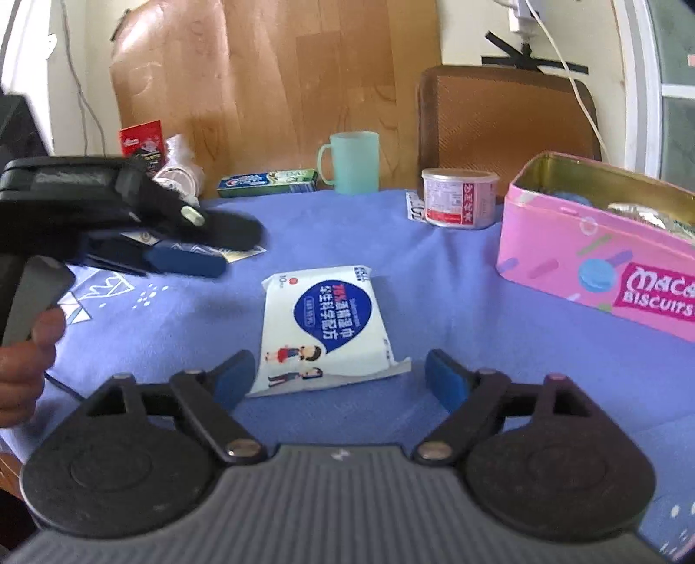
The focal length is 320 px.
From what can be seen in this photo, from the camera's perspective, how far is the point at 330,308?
18.6 cm

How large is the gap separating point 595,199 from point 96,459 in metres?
0.541

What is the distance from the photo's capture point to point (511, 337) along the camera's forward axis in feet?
0.545

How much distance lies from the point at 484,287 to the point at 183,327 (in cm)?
20.8

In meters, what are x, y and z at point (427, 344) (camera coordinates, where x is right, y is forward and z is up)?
(0.048, 0.170, -0.035)

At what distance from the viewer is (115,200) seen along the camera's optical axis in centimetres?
8.1

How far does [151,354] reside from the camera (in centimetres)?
17.8

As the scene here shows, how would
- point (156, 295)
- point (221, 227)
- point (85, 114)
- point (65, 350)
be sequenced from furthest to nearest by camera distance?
1. point (85, 114)
2. point (156, 295)
3. point (65, 350)
4. point (221, 227)

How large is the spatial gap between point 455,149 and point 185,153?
1.561ft

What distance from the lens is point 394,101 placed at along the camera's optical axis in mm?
507

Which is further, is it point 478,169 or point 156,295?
point 478,169

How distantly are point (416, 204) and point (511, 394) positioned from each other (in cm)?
34.5

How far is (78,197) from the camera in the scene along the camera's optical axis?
0.249 feet

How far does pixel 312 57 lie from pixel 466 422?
614 mm

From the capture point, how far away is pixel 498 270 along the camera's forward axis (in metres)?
0.226

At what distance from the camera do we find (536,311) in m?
0.183

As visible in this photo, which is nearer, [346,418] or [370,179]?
[346,418]

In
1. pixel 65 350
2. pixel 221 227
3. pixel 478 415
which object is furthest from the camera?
pixel 65 350

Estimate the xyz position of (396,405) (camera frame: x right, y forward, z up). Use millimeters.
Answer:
(26, 138, -57)

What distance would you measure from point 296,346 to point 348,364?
0.031m

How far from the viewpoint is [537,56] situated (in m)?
0.398

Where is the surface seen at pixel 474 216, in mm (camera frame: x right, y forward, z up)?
(134, 298, 62)
